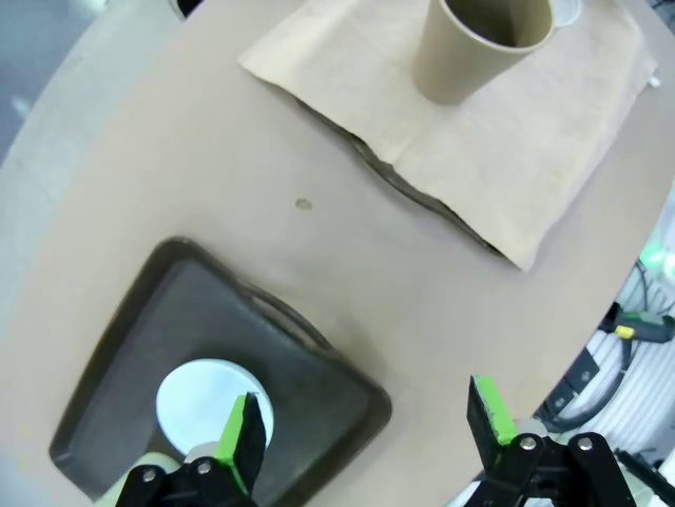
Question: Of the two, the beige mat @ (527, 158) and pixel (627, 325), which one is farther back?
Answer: Comparing how far the beige mat @ (527, 158) and pixel (627, 325) are from the camera, the farther is pixel (627, 325).

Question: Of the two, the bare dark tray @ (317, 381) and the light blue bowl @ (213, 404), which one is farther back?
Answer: Comparing how far the bare dark tray @ (317, 381) and the light blue bowl @ (213, 404) are from the camera, the farther is the bare dark tray.

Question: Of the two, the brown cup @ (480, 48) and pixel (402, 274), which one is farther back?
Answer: Comparing how far the brown cup @ (480, 48) and pixel (402, 274) are from the camera, the farther is pixel (402, 274).

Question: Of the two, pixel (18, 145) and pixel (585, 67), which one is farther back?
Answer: Comparing how far pixel (18, 145) and pixel (585, 67) are from the camera, the farther is pixel (18, 145).

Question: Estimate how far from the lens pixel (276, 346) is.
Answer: Along the camera's viewing axis, pixel (276, 346) is 376 mm out.

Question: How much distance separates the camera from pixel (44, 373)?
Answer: From the viewpoint of this photo, pixel (44, 373) is 381 mm away.

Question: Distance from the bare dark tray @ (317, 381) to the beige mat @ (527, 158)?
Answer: The Euclidean distance from the beige mat @ (527, 158) to the bare dark tray @ (317, 381) measures 316 mm.

